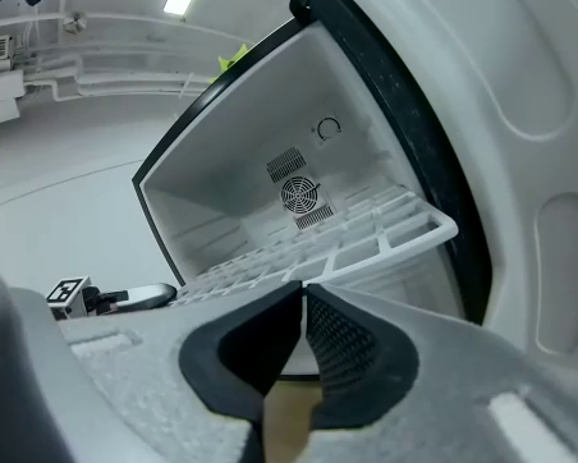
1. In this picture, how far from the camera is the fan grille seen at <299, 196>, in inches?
About 16.0 inches
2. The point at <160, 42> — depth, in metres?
About 1.400 metres
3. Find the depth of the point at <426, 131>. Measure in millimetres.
About 84 millimetres
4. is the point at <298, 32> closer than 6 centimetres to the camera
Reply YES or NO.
NO
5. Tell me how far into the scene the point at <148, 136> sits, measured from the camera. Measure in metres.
About 1.840 metres
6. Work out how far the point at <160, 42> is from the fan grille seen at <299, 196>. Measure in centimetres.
About 278.1 centimetres
